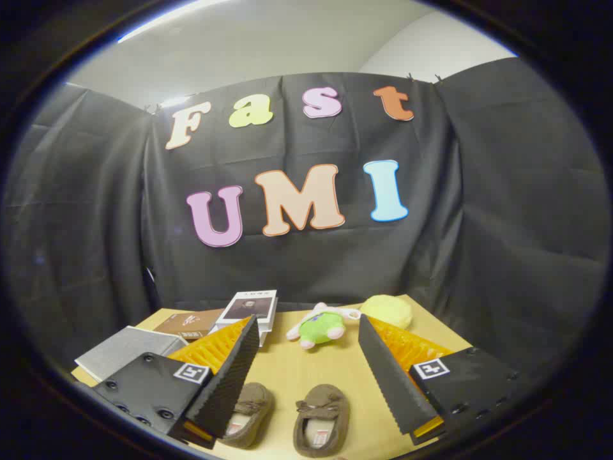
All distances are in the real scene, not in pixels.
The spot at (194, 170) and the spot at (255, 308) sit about 33 in from each other.
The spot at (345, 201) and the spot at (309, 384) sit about 32 in from each other.
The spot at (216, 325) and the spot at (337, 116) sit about 45 in from each other.
